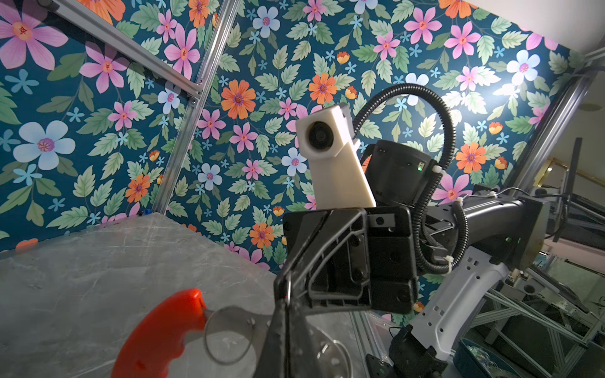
Query: Distance between the point at (244, 230) and the point at (232, 97) please
(in millimetres)
Result: 428 millimetres
Query: how much further back is the point at (540, 178) compared to the point at (381, 262)
(in millimetres)
Result: 472 millimetres
Query: Could you figure out which of the point at (232, 97) and the point at (294, 259) is farther away?
Result: the point at (232, 97)
Query: camera to the point at (170, 37) distance pls
(in millimetres)
Result: 524 millimetres
Query: depth of the point at (244, 230)
(in millimetres)
Result: 754 millimetres
Query: If I drew a straight line from the point at (210, 89) to the point at (170, 37), how long would it be (millimetres)?
Result: 191 millimetres
Query: please estimate depth for the point at (210, 89)
(in millimetres)
Result: 709 millimetres
Query: Give an estimate of the distance between the point at (540, 178) and the point at (381, 262). (in millimetres)
Result: 830 millimetres
